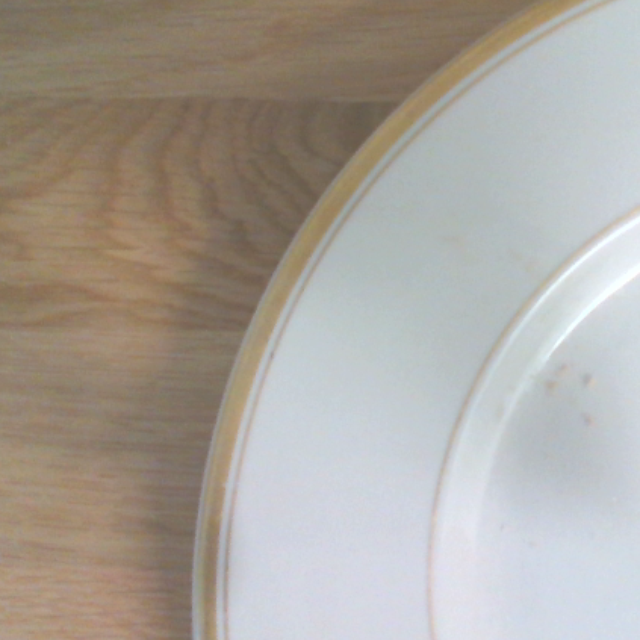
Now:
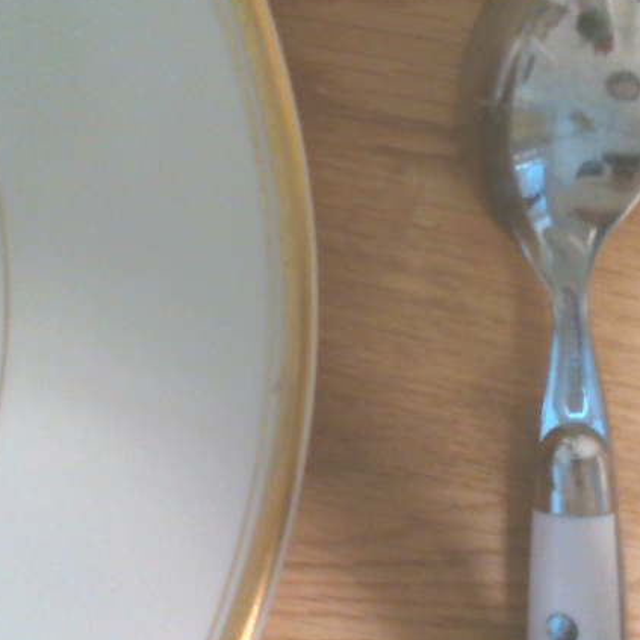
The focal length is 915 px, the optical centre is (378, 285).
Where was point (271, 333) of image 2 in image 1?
out of view
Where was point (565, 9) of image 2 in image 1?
out of view
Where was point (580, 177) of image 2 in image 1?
out of view
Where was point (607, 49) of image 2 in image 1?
out of view
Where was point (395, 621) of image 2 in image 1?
out of view
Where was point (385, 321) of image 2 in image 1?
out of view
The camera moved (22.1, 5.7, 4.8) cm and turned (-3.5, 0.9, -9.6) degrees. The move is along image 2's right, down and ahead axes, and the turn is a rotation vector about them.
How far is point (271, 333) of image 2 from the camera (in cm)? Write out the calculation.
In image 1: out of view, so can't triangulate
Estimated depth ≈ 12.3 cm
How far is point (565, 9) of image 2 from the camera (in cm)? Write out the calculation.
In image 1: out of view, so can't triangulate
Estimated depth ≈ 13.4 cm
